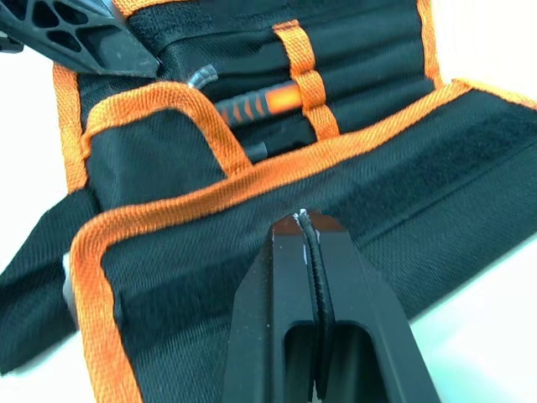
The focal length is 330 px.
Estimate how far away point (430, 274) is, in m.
0.098
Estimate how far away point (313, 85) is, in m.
0.135
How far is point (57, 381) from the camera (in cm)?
8.8
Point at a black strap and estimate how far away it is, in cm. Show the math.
Pixel: (36, 319)
Endpoints: (26, 361), (56, 204)
Size in pixels = √((56 - 26)² + (361 - 204)²) = 160 px
Actual size ≈ 4.9 cm
Distance from the camera = focal length × actual size / size in pixels = 330 × 4.9 / 160 = 10.1 cm
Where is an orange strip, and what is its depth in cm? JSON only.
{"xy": [65, 83], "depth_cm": 13.6}
